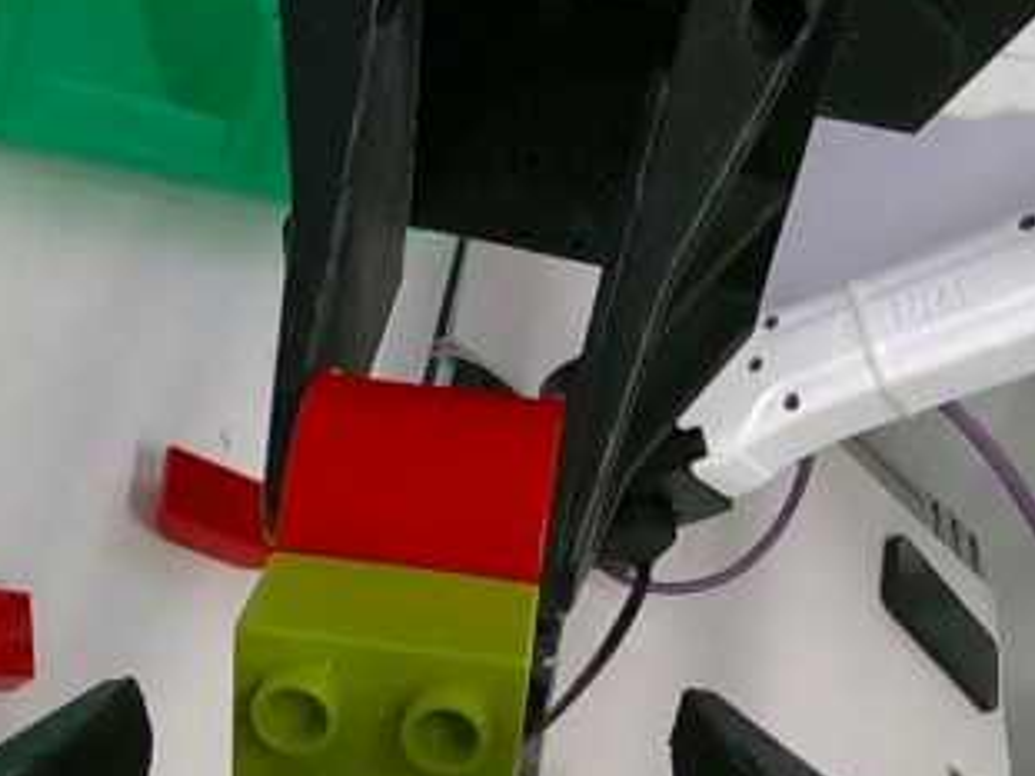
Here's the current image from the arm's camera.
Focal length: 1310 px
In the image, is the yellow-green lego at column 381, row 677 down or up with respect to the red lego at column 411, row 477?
down

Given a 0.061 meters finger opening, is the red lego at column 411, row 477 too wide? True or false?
false

